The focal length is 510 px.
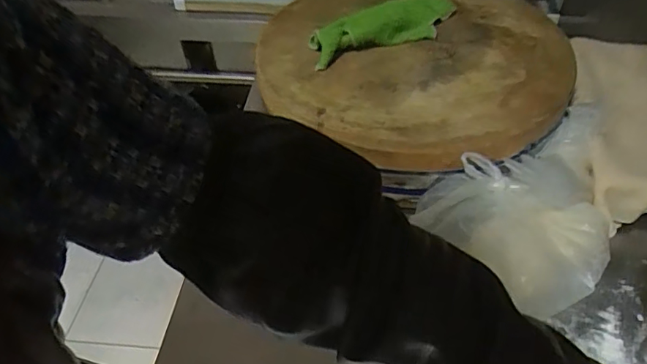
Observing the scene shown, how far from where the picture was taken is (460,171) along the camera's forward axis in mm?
606

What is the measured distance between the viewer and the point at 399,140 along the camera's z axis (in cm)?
61.2

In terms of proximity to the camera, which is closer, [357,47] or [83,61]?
[83,61]

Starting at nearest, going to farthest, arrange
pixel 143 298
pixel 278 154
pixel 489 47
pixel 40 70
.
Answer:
pixel 40 70
pixel 278 154
pixel 489 47
pixel 143 298

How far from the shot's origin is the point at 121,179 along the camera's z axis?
0.227 metres

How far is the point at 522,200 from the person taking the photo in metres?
0.579

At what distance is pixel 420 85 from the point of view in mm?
682

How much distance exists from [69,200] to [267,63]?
0.539 metres

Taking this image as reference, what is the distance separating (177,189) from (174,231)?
0.023m

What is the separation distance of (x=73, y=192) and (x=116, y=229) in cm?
3.1

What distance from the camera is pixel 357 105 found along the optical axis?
2.157ft

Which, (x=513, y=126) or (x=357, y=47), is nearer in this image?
(x=513, y=126)

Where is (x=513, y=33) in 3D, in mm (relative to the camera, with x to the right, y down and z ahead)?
(269, -211, 713)

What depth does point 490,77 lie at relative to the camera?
676mm

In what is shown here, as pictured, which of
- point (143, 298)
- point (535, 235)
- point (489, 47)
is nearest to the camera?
point (535, 235)

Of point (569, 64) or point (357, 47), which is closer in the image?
point (569, 64)

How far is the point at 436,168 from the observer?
608 mm

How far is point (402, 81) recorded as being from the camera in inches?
27.01

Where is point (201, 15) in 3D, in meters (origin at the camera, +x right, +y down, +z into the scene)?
(-0.249, -0.342, 1.047)

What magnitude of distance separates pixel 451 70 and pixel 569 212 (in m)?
0.244

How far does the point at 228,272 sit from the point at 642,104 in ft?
2.295

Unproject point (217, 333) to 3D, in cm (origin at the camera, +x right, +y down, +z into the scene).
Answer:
(-11.9, 17.0, 56.7)

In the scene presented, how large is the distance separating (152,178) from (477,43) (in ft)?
1.932
